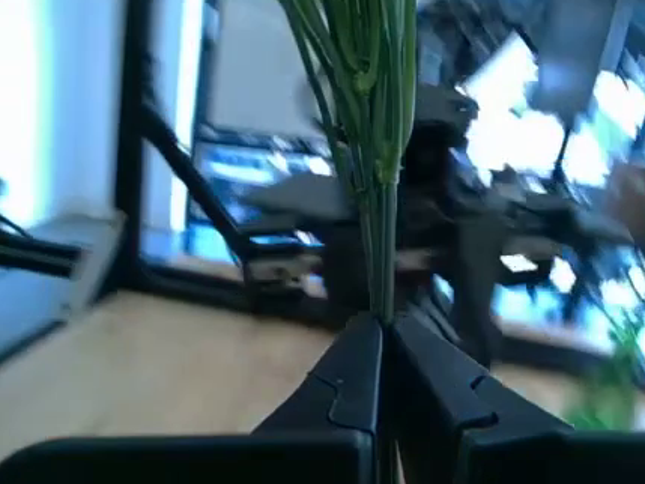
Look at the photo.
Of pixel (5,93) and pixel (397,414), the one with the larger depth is pixel (5,93).
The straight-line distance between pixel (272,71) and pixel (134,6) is 230.5 centimetres.
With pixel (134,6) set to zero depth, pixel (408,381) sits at -47.4 centimetres.
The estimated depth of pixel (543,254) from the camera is 28.1 centimetres.
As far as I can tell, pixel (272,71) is 275.2 centimetres from the camera.
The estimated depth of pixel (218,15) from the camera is 270.8 centimetres.
